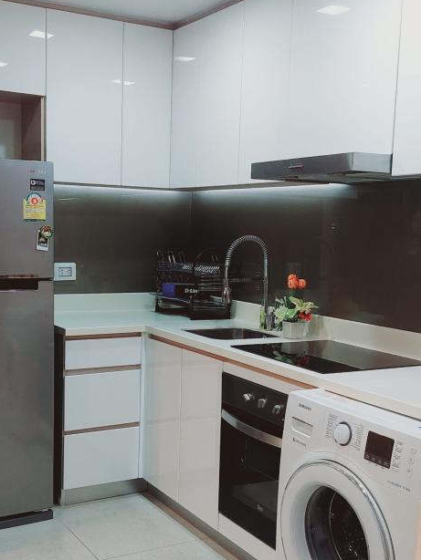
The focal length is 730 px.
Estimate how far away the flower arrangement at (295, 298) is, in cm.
325.6
